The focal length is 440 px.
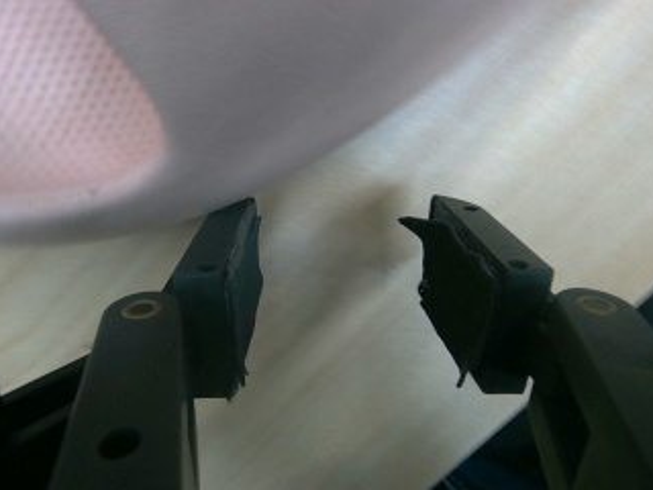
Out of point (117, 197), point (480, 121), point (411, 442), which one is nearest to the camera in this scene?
point (117, 197)

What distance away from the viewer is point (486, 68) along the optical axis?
106mm

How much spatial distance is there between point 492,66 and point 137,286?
0.101 meters

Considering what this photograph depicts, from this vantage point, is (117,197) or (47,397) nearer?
(47,397)

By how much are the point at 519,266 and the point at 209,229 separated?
0.184 ft

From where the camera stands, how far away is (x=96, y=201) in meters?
0.088

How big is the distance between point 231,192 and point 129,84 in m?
0.029

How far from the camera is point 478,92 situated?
0.354 feet

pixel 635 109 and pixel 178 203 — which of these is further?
pixel 635 109

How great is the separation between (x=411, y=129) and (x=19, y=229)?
3.50 inches

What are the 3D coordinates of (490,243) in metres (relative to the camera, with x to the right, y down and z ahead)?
(0.029, 0.000, 0.079)

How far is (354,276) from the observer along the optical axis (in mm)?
117

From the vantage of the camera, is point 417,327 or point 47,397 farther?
point 417,327

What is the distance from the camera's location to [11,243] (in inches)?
3.68

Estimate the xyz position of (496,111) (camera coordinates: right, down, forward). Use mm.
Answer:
(42, -33, 110)

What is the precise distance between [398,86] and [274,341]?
7.1 centimetres

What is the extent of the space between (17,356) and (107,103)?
0.069m

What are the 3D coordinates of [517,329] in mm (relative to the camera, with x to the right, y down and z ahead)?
(32, 14, 76)

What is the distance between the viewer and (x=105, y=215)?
0.089 meters

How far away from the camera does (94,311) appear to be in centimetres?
10.7

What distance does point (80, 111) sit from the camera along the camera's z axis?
84 millimetres

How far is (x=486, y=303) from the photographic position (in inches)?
2.95

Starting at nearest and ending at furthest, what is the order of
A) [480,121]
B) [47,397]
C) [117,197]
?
[47,397], [117,197], [480,121]
